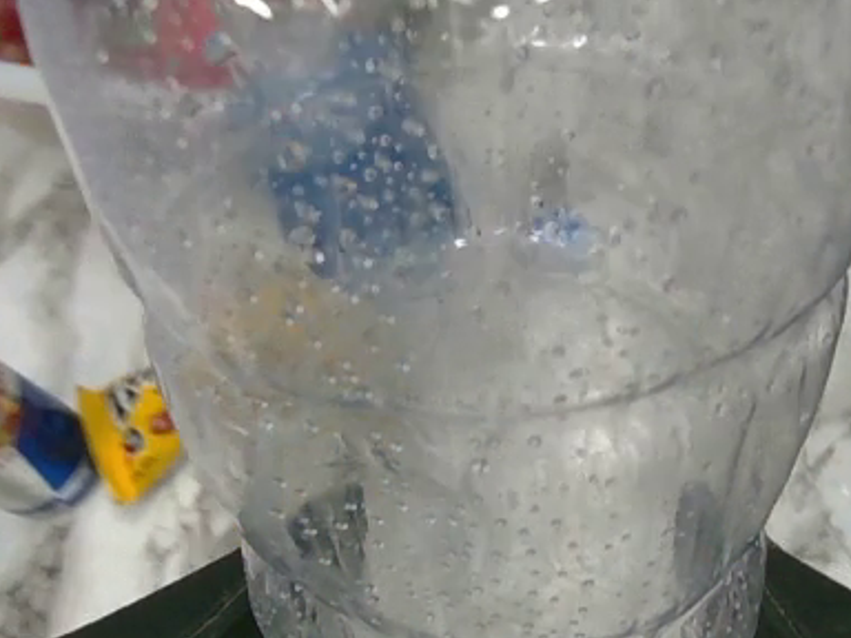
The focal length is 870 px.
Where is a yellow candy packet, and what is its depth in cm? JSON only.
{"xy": [131, 430], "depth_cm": 38.6}
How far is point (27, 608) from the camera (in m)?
0.38
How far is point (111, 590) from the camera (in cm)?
38.1
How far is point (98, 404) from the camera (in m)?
0.40
